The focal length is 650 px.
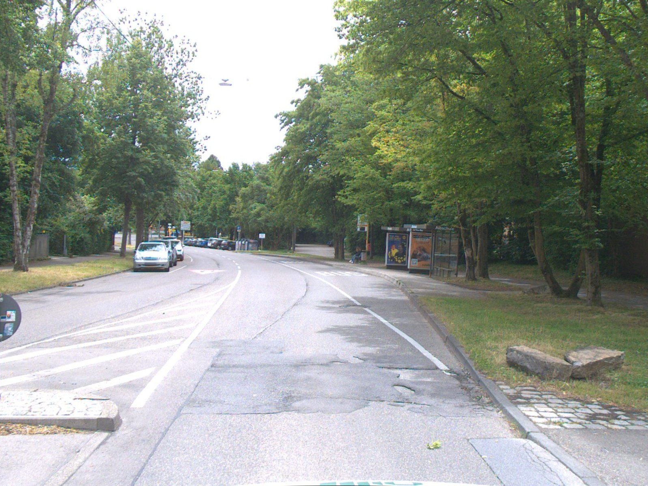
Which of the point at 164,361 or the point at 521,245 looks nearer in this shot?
the point at 164,361

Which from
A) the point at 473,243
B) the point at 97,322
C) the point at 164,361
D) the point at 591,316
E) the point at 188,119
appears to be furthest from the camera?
the point at 188,119

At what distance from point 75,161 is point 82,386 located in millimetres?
27670

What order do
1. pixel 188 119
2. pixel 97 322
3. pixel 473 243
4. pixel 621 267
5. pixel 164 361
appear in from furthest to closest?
pixel 188 119
pixel 621 267
pixel 473 243
pixel 97 322
pixel 164 361

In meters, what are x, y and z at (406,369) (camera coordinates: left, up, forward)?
(-1.04, -1.51, 8.23)

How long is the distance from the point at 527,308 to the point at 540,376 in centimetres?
955

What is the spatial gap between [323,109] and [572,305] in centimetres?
3856

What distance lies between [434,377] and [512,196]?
11548 millimetres

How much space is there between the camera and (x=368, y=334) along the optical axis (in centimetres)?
1118

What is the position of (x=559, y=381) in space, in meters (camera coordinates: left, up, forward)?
(-2.51, -1.41, 6.93)

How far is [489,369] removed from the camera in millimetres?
7624

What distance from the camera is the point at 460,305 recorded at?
612 inches

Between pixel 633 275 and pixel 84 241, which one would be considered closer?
pixel 633 275

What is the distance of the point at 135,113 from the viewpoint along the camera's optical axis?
133 ft

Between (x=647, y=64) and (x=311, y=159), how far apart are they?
150 ft

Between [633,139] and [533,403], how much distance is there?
1549cm

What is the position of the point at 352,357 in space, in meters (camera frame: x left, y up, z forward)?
(-0.39, -1.50, 8.94)

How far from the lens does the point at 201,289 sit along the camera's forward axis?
21.8 m

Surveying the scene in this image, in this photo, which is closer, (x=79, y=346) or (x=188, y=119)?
(x=79, y=346)

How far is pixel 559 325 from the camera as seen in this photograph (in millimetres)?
12236

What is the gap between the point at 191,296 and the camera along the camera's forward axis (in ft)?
61.4

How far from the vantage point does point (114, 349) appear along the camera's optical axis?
30.2 feet

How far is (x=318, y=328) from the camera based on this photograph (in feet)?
39.0
